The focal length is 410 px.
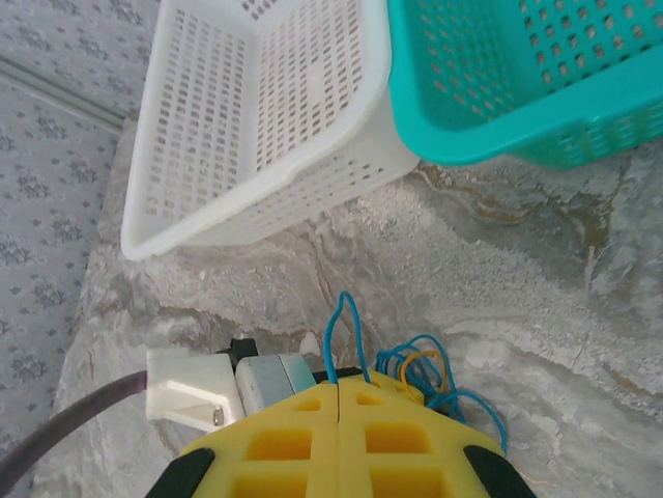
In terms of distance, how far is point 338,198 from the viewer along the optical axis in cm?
29.2

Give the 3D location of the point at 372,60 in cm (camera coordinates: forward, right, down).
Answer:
(17.8, 1.7, -8.3)

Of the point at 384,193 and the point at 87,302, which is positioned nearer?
the point at 384,193

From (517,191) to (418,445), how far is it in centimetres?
19.9

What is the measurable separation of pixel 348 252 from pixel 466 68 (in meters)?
0.149

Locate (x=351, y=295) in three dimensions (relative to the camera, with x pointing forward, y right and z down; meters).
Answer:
(0.293, 0.014, 0.033)

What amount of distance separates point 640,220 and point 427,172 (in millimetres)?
126

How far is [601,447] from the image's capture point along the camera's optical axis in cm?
17.8

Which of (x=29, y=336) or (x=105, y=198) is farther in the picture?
(x=105, y=198)

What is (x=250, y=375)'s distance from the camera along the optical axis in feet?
0.445

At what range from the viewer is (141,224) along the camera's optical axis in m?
0.329

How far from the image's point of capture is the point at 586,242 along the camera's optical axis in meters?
0.203

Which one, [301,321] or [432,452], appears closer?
[432,452]

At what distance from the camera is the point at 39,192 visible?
0.680 metres

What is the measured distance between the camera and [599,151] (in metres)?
0.194

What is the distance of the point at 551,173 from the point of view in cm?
22.3

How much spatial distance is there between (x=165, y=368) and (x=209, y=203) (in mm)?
122

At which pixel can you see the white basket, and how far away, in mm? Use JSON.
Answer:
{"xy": [259, 104], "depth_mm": 435}
